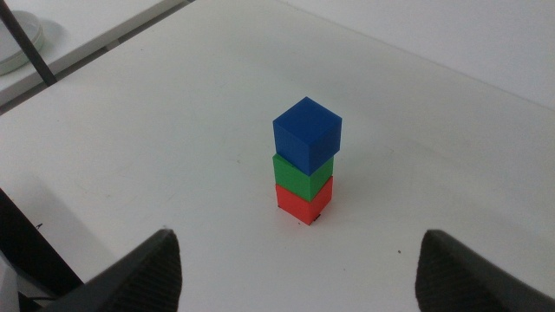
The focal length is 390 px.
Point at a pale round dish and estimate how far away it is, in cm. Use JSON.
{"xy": [14, 59], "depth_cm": 71.1}
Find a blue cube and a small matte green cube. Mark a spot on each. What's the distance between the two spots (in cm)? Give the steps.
Blue cube: at (307, 126), depth: about 37.9 cm
Small matte green cube: at (303, 185), depth: about 43.0 cm
Gap across the image: about 6.1 cm
Depth gap = 43.0 - 37.9 = 5.1 cm
Distance = sqrt(gap across the image^2 + depth gap^2) = sqrt(6.1^2 + 5.1^2) = 8.0 cm
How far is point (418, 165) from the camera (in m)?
0.53
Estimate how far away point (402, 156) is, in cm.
54.3
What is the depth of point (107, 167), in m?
0.57
